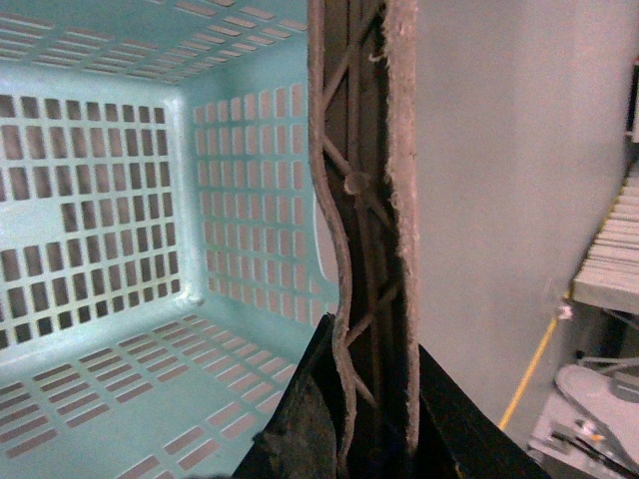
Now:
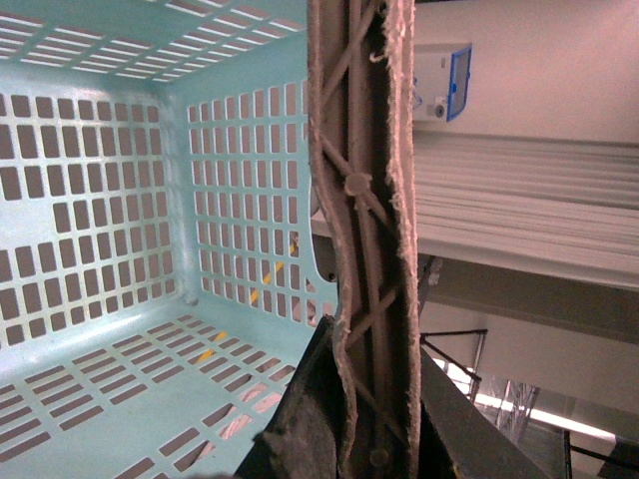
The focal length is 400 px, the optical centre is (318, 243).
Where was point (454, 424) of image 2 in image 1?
on the gripper
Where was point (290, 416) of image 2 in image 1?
on the gripper
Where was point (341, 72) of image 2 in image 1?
moved
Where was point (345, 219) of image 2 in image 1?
moved
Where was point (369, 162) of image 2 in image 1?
moved
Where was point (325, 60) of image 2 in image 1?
moved
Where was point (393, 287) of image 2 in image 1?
on the gripper
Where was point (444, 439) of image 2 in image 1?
on the gripper
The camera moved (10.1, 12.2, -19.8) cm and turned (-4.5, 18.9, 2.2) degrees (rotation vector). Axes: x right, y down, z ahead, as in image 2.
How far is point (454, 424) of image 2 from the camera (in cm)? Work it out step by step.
Match in image 1: it moves with the camera, so can't triangulate
Depth by eye ≈ 6.4 cm
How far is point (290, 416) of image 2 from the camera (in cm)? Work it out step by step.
Match in image 1: it moves with the camera, so can't triangulate
Depth by eye ≈ 6.5 cm
